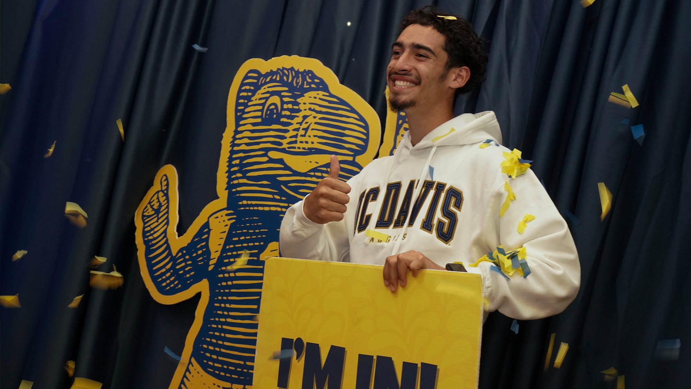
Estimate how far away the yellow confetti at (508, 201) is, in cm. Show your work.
Edge pixels: (506, 181), (500, 216)
Actual span: about 7.8 cm
Span in the image = sqrt((506 - 500)^2 + (216 - 181)^2) = 36 px
Focal length: about 590 px
Depth = focal length * actual span / span in the image = 590 * 7.8 / 36 = 127.8 cm
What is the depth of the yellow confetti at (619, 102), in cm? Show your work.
Edge pixels: (608, 98), (632, 107)
Actual span: about 6.7 cm
Span in the image = sqrt((632 - 608)^2 + (107 - 98)^2) = 26 px
Depth = focal length * actual span / span in the image = 590 * 6.7 / 26 = 152.0 cm
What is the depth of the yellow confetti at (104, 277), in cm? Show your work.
Edge pixels: (89, 283), (123, 276)
Actual span: about 11.4 cm
Span in the image = sqrt((123 - 89)^2 + (283 - 276)^2) = 35 px
Depth = focal length * actual span / span in the image = 590 * 11.4 / 35 = 192.2 cm
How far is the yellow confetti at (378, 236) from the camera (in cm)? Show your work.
Edge pixels: (365, 232), (388, 240)
Actual span: about 5.8 cm
Span in the image = sqrt((388 - 365)^2 + (240 - 232)^2) = 24 px
Depth = focal length * actual span / span in the image = 590 * 5.8 / 24 = 142.6 cm
